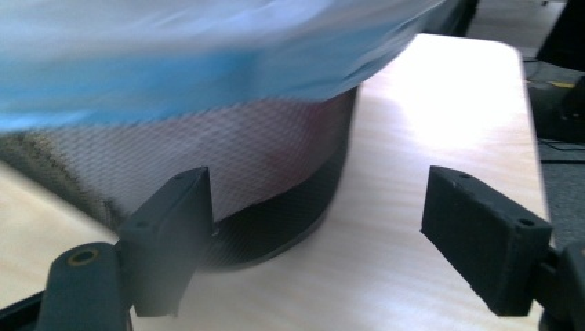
The spot at pixel (534,166) is at a depth of 9 inches.
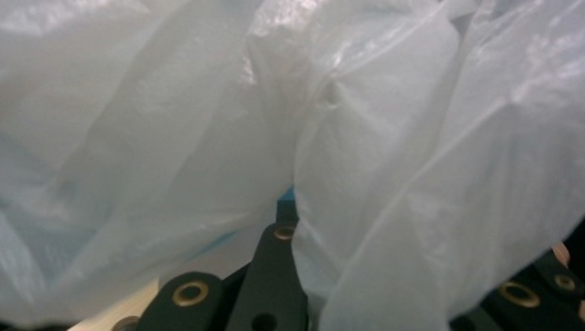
The spot at pixel (496,308) is at a depth of 2 inches.
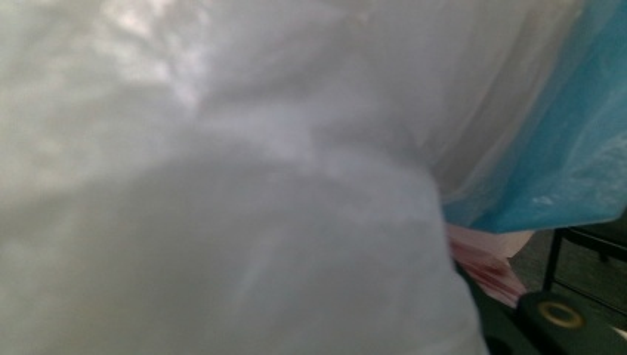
The spot at pixel (602,228) is at a depth of 32 inches.
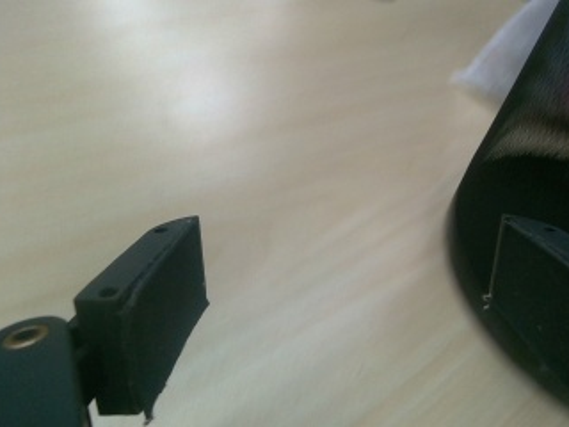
The spot at pixel (105,169) is at a depth of 9 inches.
